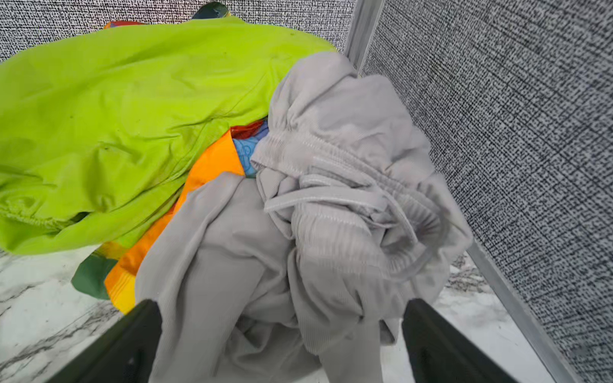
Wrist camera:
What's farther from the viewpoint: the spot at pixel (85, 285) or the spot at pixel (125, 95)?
the spot at pixel (125, 95)
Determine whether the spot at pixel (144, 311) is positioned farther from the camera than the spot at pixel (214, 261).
no
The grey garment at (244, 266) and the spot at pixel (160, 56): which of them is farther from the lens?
the spot at pixel (160, 56)
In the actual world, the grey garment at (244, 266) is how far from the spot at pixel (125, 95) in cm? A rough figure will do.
roughly 20cm
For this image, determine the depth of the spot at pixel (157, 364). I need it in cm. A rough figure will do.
roughly 15cm
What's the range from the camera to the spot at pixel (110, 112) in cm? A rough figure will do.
roughly 23cm
